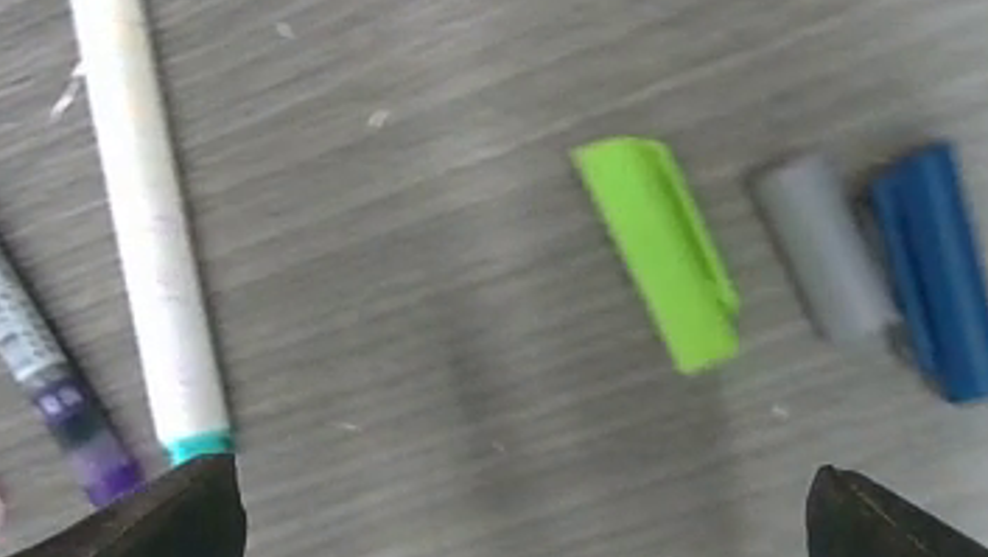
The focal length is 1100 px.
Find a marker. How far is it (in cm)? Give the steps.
Pixel: (186, 393)
Endpoints: (98, 141), (167, 127)
Size in pixels = sqrt((167 - 98)^2 + (141 - 127)^2) = 70 px
Real size: about 1.3 cm
Depth = focal length * real size / size in pixels = 1100 * 1.3 / 70 = 20.4 cm
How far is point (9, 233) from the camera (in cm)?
21.7
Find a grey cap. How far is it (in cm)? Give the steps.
Pixel: (801, 202)
Endpoints: (786, 164), (862, 338)
Size in pixels = sqrt((862 - 786)^2 + (338 - 164)^2) = 190 px
Real size: about 3.1 cm
Depth = focal length * real size / size in pixels = 1100 * 3.1 / 190 = 17.9 cm
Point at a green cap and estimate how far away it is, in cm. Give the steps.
Pixel: (633, 177)
Endpoints: (614, 142), (724, 359)
Size in pixels = sqrt((724 - 614)^2 + (359 - 142)^2) = 243 px
Real size: about 4.0 cm
Depth = focal length * real size / size in pixels = 1100 * 4.0 / 243 = 18.1 cm
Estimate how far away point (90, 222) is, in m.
0.213
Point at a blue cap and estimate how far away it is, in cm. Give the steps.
Pixel: (919, 197)
Endpoints: (908, 158), (968, 402)
Size in pixels = sqrt((968 - 908)^2 + (402 - 158)^2) = 251 px
Real size: about 4.0 cm
Depth = focal length * real size / size in pixels = 1100 * 4.0 / 251 = 17.5 cm
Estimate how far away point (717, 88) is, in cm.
18.8
